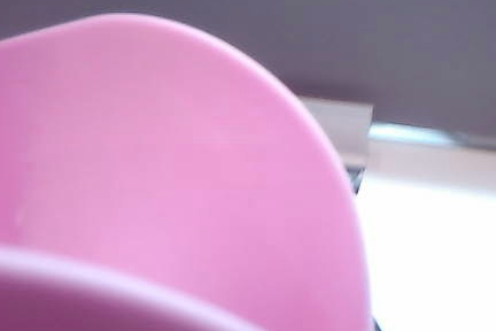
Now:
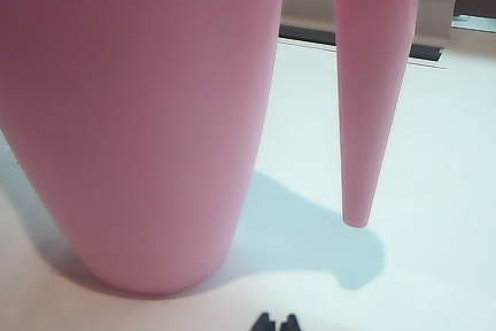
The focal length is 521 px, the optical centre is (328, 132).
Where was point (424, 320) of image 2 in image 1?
out of view
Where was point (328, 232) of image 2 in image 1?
out of view
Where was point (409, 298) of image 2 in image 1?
out of view
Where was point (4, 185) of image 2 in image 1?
out of view
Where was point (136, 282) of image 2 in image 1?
out of view
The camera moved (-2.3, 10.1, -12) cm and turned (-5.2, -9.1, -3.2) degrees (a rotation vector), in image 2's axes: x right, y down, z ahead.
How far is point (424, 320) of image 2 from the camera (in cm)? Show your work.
Match in image 1: out of view, so can't triangulate
Estimated depth ≈ 27.2 cm
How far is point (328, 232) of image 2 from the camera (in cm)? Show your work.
Match in image 1: out of view, so can't triangulate
Estimated depth ≈ 33.0 cm
